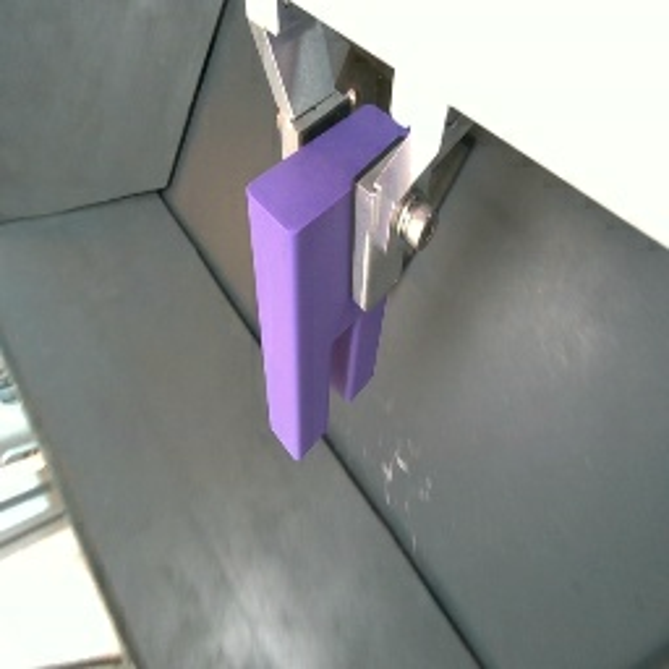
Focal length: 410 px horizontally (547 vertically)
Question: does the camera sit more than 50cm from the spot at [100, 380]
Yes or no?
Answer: no

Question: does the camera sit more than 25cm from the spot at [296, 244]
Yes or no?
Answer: no

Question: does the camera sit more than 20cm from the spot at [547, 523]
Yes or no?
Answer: yes

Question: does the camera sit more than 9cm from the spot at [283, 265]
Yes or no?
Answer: yes

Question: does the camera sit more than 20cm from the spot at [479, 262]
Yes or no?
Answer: yes

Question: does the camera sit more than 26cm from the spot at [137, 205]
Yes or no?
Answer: yes

